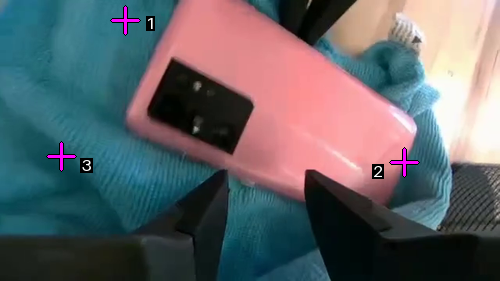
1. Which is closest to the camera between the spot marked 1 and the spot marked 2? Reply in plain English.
Should be the spot marked 1.
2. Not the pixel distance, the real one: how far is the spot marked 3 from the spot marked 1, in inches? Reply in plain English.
roughly 2.4 inches
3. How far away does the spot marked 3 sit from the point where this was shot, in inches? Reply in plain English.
I'd estimate 3.8 inches.
